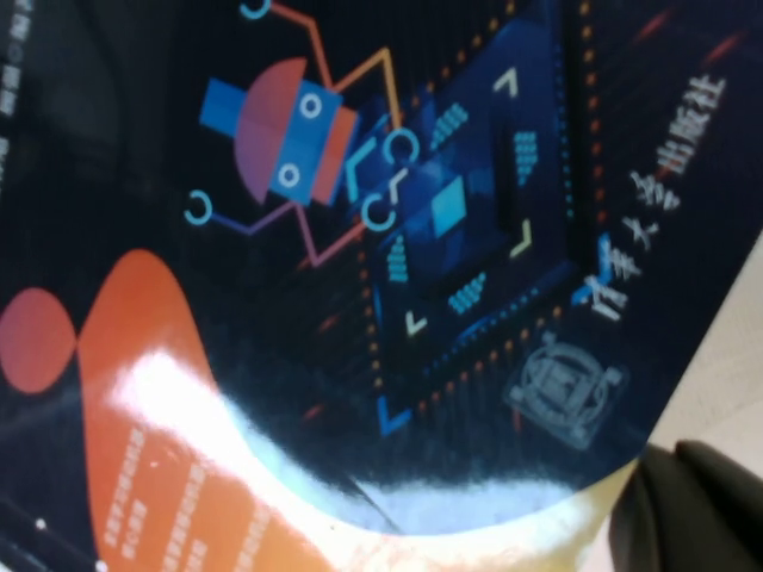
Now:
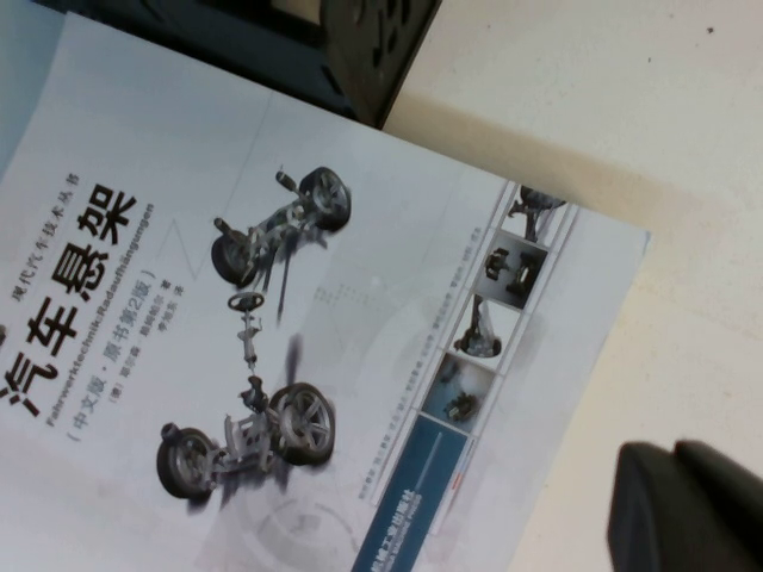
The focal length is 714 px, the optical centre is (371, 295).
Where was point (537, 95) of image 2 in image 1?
out of view
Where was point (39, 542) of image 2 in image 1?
out of view
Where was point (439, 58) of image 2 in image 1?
out of view
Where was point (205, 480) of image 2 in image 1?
out of view
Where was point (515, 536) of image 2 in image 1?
out of view
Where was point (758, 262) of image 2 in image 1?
out of view
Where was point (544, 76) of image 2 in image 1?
out of view
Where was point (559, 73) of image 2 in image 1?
out of view
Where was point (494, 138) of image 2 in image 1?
out of view
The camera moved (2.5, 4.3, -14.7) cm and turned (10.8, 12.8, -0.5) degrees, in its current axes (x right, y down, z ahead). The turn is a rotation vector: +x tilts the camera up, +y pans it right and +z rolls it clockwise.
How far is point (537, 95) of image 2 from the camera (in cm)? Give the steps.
Same point in image 1: out of view, so can't triangulate
Depth ≈ 31.6 cm
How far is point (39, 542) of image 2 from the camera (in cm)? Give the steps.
Same point in image 1: out of view, so can't triangulate
Depth ≈ 30.0 cm
